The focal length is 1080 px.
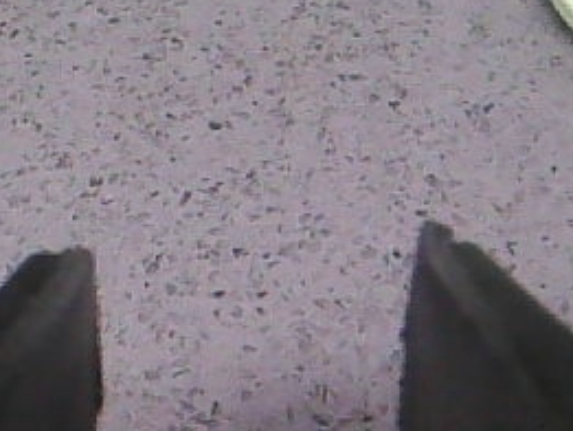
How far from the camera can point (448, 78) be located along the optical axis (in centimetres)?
27.1

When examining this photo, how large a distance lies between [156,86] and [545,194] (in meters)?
0.097

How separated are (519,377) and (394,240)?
0.540 ft

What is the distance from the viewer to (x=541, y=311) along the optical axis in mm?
99

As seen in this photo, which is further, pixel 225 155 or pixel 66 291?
pixel 225 155

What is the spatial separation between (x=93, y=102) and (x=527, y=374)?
0.193 m

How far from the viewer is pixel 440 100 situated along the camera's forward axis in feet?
0.879

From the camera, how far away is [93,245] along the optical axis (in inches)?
9.67

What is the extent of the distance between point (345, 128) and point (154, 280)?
0.196 ft

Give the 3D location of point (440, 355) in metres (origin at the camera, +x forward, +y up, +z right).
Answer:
(0.103, -0.013, 0.014)

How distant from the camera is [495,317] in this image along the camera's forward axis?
95 mm

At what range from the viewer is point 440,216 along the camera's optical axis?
0.832 feet

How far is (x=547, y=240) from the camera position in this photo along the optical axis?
0.827ft

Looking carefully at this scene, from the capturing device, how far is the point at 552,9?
0.928 ft

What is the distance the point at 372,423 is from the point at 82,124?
97 mm

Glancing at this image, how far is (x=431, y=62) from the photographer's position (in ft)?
0.895

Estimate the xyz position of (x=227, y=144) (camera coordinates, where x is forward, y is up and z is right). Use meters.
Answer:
(0.260, 0.017, -0.014)

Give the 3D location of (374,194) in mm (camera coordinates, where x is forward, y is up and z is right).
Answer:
(255, 5, 20)

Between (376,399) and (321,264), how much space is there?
0.103 ft
